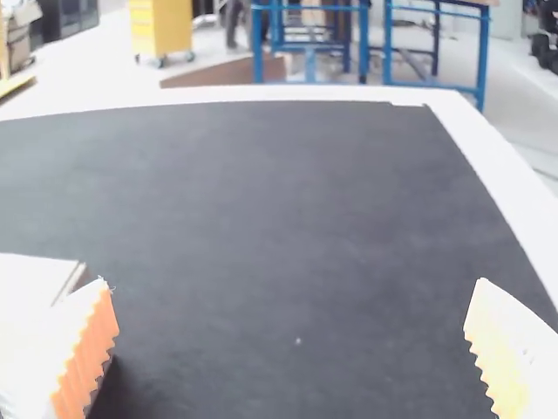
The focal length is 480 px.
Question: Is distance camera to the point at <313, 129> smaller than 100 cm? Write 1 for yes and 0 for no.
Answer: 1

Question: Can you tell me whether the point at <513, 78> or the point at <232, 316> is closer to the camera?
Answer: The point at <232, 316>, by the look of it.

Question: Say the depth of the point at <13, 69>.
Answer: 513.5 cm from the camera.

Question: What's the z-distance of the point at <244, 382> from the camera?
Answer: The point at <244, 382> sits about 33.9 cm away.

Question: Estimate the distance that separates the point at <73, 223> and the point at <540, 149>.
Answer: About 308.3 cm, straight-line.

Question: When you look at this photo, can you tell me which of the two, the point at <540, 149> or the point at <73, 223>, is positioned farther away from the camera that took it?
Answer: It's the point at <540, 149>.

